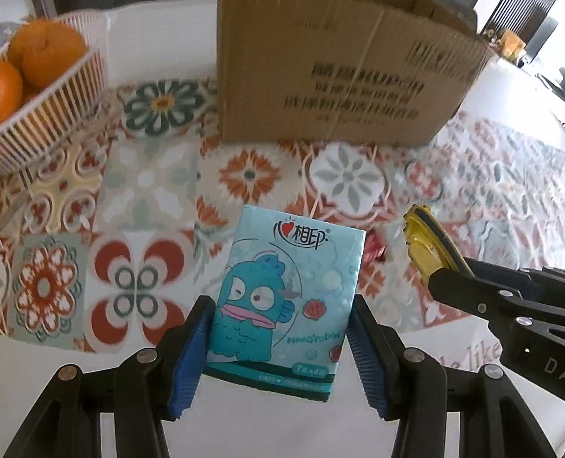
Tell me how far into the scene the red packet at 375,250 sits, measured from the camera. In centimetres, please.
The red packet at 375,250 sits about 22.4 centimetres away.
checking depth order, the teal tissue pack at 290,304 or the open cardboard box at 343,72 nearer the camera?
The teal tissue pack is nearer.
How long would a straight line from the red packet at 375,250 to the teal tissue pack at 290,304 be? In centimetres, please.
That's roughly 14.4 centimetres.
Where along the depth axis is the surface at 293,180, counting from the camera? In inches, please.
9.8 inches from the camera.
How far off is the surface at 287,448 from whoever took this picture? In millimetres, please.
The surface at 287,448 sits about 162 millimetres away.
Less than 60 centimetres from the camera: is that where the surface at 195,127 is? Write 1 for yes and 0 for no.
1
